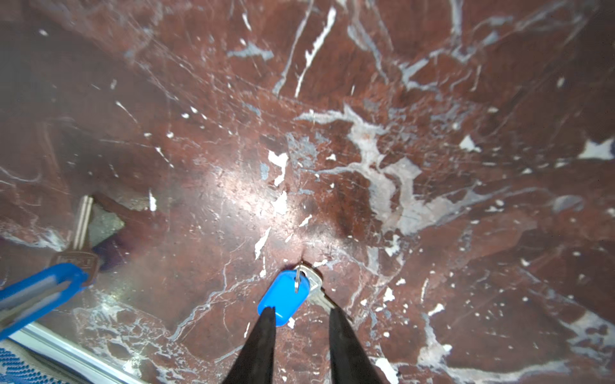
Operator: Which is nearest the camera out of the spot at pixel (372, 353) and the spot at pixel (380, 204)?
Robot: That's the spot at pixel (380, 204).
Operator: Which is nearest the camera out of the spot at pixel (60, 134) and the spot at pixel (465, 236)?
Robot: That's the spot at pixel (465, 236).
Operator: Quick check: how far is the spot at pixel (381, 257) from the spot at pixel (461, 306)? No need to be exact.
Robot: roughly 0.05 meters
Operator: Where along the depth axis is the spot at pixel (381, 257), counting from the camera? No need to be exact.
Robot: 0.12 meters.
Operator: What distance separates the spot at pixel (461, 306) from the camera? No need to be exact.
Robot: It's about 0.12 meters away.
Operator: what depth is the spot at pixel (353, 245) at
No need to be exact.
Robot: I'd say 0.12 meters.
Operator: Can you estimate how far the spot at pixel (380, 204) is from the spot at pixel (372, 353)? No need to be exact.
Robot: 0.10 meters or so.
